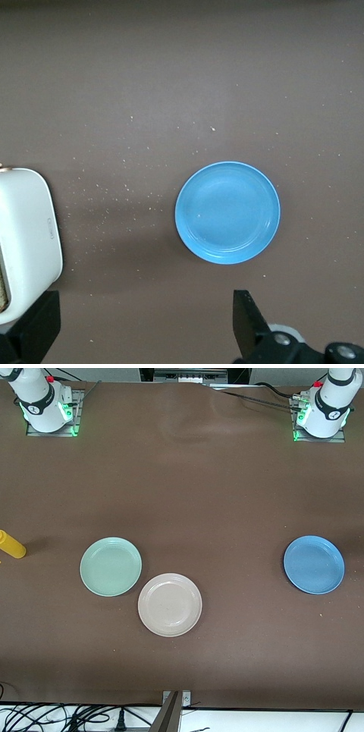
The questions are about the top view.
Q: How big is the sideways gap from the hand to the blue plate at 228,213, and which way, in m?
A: 0.128 m right
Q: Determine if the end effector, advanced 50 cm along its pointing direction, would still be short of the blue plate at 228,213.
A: no
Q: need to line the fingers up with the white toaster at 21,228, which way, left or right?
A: left
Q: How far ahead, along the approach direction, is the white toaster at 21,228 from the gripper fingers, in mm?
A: approximately 265 mm
